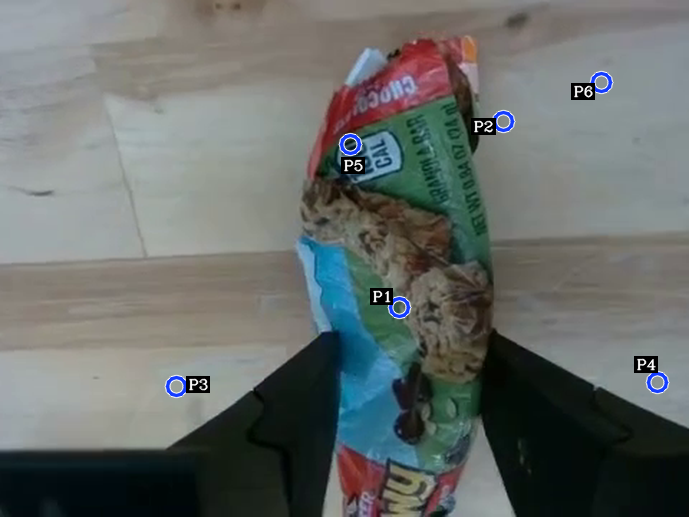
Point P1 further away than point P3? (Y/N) N
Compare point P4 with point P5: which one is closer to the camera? Point P5
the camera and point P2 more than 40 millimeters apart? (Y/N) Y
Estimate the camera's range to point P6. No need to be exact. 92 millimeters
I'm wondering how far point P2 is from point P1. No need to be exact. 45 millimeters
